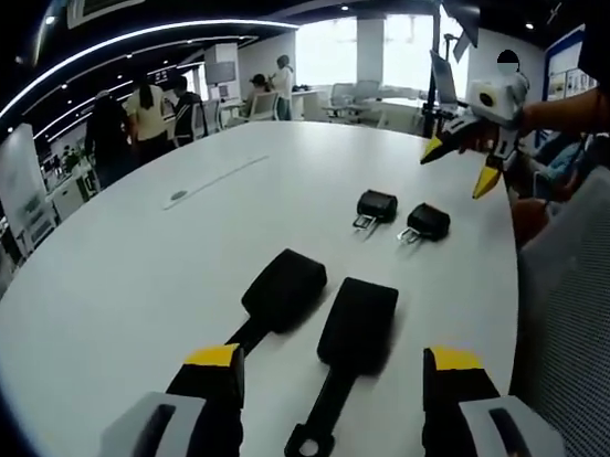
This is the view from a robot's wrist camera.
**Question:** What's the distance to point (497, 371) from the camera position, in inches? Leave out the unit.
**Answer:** 4.8

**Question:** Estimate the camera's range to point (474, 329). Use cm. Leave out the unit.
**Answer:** 16.2

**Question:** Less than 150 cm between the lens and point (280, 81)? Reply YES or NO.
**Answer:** NO

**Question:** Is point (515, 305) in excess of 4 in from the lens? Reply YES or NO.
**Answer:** YES

